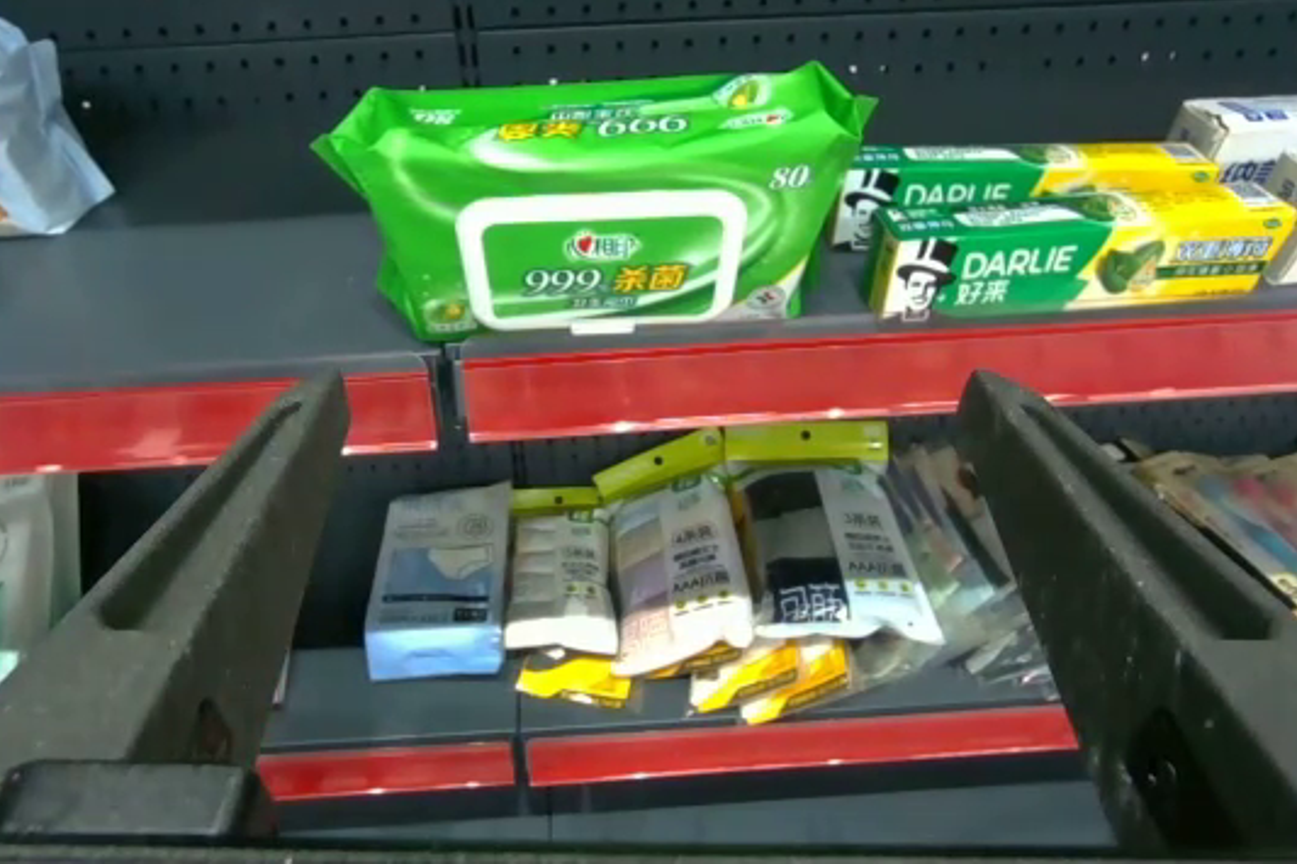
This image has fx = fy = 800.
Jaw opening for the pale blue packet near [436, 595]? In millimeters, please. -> 117
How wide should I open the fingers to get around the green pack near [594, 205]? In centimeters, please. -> 10.4
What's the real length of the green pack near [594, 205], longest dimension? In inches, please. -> 7.3
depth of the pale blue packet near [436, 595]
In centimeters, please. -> 72.3
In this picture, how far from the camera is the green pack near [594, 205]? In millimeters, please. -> 311
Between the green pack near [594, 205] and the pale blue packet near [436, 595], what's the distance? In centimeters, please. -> 49.5
